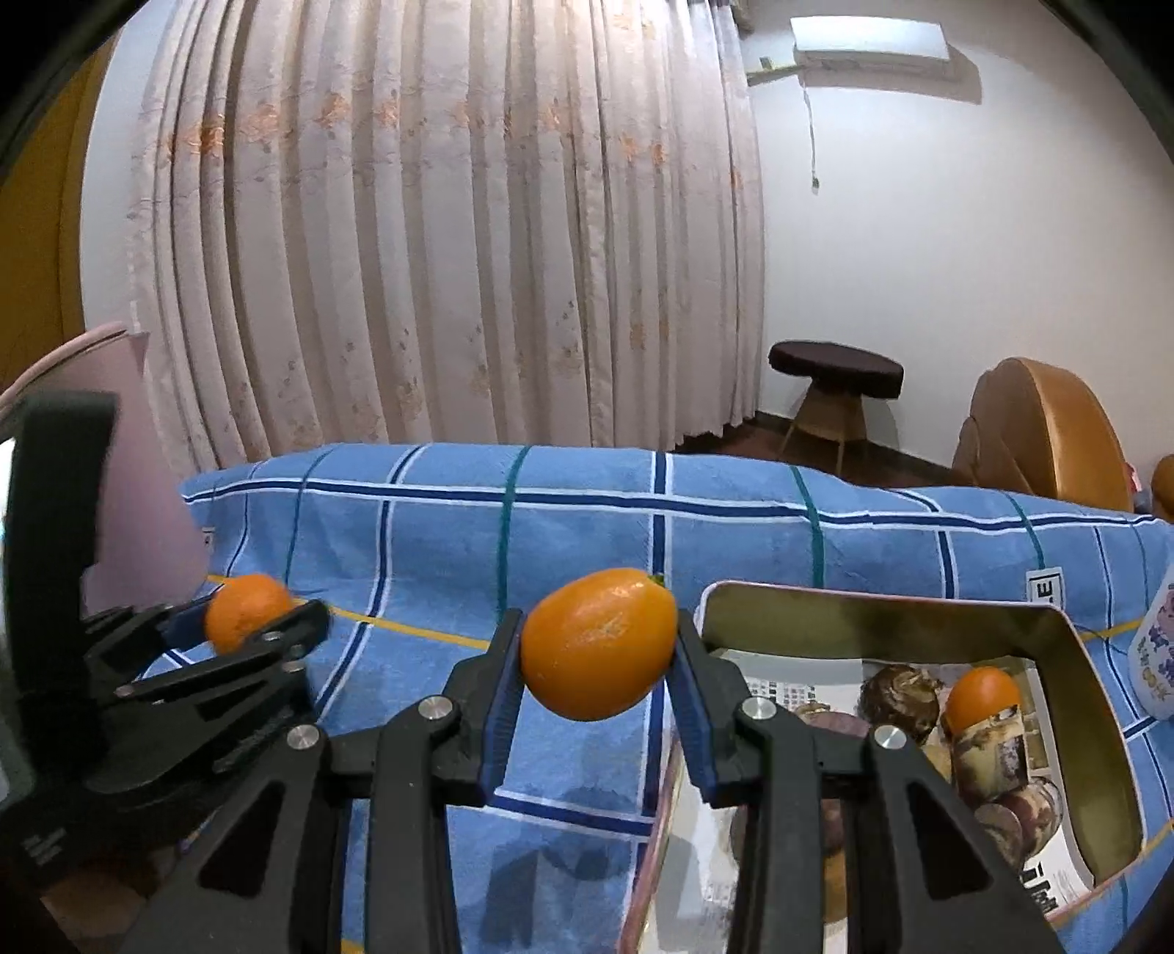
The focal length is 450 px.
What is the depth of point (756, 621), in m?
0.18
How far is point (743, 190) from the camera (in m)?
1.65
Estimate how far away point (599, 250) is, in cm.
118.5
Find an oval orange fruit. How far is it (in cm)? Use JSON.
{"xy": [596, 643], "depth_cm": 9.0}
